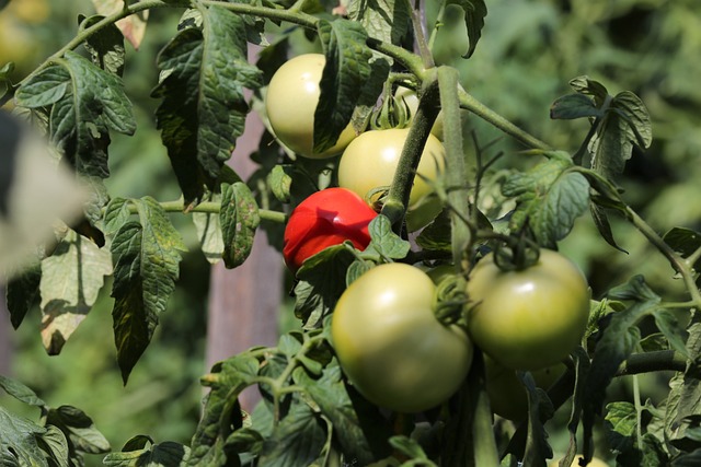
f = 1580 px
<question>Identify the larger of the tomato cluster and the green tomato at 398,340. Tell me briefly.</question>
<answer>It'd be the tomato cluster.</answer>
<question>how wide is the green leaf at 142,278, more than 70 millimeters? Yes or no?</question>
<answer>no</answer>
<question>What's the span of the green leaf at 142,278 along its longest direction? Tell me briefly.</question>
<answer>It measures roughly 100 millimeters.</answer>
